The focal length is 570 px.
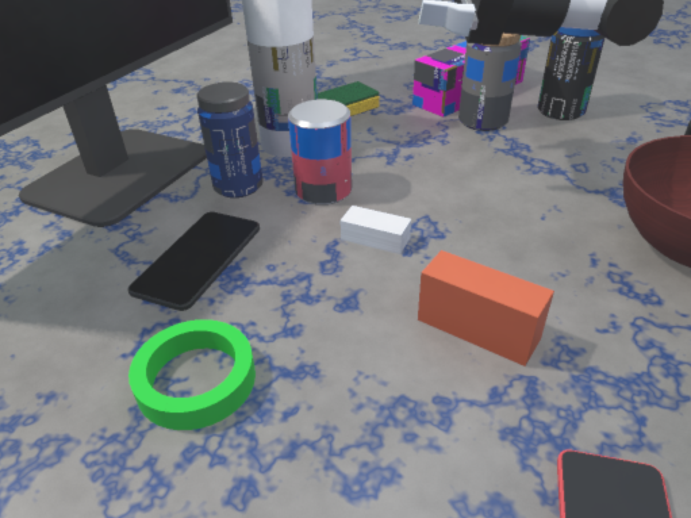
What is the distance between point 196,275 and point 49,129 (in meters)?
0.502

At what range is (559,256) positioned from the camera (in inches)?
24.44

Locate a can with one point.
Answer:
(321, 150)

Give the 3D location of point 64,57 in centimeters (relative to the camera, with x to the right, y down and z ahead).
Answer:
(-32.8, -23.4, 66.0)

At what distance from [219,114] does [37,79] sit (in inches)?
8.06

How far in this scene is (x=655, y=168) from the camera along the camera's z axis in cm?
66.0

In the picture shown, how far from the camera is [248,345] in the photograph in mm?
495

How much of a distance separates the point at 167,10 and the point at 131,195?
269 mm

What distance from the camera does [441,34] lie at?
1.224 meters

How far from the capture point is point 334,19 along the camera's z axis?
1.333m

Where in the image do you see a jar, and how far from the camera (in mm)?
[488,83], 811 mm

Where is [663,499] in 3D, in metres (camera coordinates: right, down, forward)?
(0.221, 0.167, 0.393)

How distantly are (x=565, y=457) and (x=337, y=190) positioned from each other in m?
0.405

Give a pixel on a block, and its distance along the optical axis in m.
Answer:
(483,306), 0.490 m

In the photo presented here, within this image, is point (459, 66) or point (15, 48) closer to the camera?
point (15, 48)

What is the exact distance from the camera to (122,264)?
630 millimetres

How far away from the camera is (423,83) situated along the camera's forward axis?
90.3 centimetres

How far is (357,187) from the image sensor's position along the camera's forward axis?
0.745 meters
